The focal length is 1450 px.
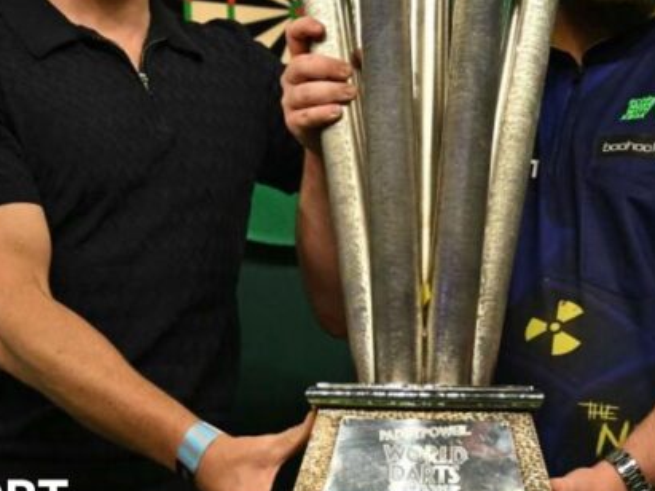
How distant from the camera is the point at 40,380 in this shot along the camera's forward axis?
63.4 inches

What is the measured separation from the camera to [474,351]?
58.0 inches

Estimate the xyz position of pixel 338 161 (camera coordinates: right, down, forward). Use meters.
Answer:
(0.01, -0.09, 1.51)

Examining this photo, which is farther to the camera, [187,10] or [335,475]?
[187,10]

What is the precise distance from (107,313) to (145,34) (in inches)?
14.5

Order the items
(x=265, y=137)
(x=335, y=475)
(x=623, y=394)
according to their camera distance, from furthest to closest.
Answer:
(x=265, y=137), (x=623, y=394), (x=335, y=475)

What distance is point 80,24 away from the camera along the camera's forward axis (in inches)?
71.1

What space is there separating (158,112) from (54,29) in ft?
0.52

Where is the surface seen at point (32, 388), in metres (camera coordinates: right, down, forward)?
(-0.34, 0.17, 1.72)

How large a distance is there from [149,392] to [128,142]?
33 cm

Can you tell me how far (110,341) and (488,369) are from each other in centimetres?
48

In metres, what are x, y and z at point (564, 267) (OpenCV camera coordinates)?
(0.27, 0.02, 1.64)

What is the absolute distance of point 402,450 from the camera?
134 cm

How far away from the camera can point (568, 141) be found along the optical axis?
67.2 inches

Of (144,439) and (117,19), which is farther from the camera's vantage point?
(117,19)

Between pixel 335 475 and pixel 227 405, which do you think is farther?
pixel 227 405

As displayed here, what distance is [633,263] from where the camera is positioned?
162 centimetres

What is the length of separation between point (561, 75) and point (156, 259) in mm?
545

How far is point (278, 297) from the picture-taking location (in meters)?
2.50

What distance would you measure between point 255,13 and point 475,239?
1118 millimetres

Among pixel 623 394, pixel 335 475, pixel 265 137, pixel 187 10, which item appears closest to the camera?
pixel 335 475

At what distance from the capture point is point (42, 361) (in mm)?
1598

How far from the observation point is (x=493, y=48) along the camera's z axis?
1486 millimetres
